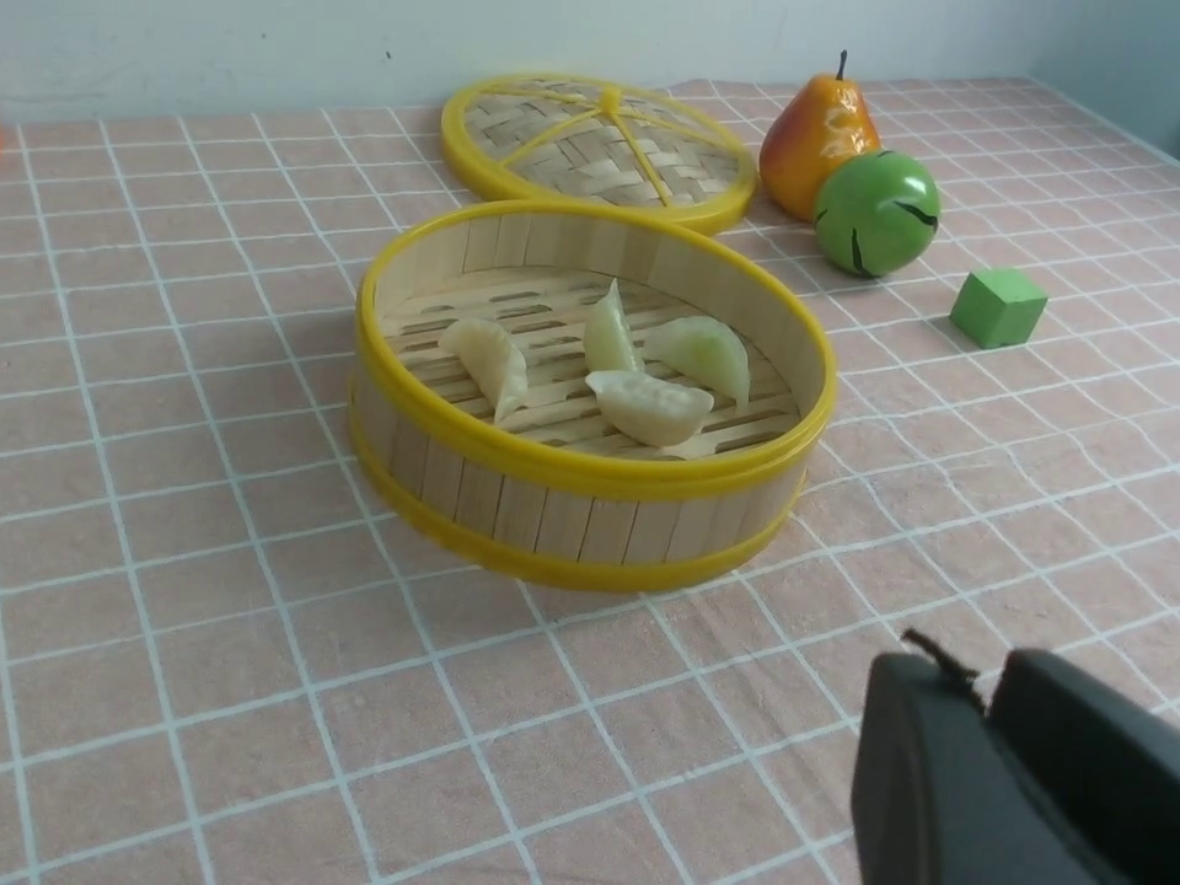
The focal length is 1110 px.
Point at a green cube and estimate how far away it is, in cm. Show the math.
Pixel: (999, 305)
Endpoints: (960, 288), (1035, 326)
Size in the image = sqrt((1035 - 960)^2 + (326 - 288)^2) = 84 px
True size: about 4.9 cm
Distance = focal length * true size / size in the image = 1110 * 4.9 / 84 = 64.8 cm
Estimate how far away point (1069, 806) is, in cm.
9.3
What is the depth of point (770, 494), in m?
0.458
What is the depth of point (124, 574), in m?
0.429
